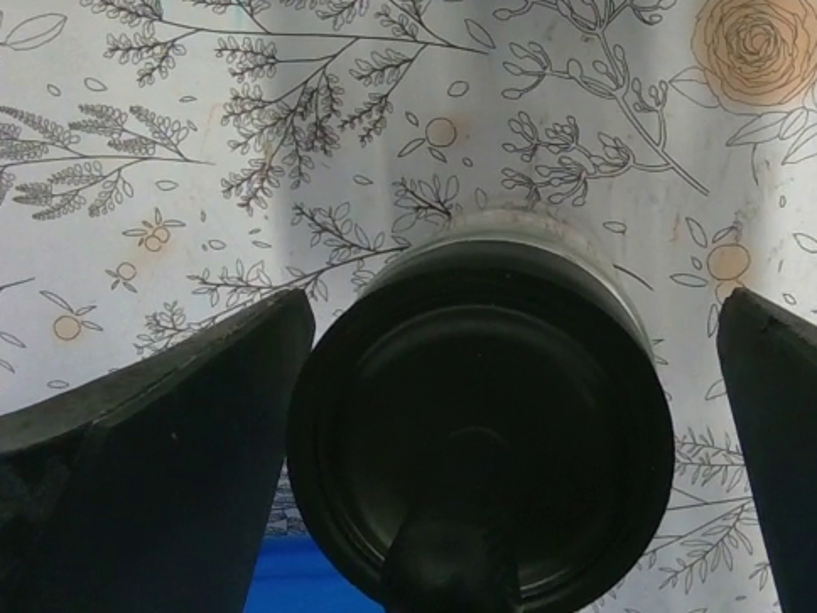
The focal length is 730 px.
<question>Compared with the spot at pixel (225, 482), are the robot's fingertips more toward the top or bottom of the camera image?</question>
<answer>top</answer>
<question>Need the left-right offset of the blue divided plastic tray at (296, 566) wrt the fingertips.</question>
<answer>6.4 cm left</answer>
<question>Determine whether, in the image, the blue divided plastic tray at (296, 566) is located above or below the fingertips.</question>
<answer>below</answer>
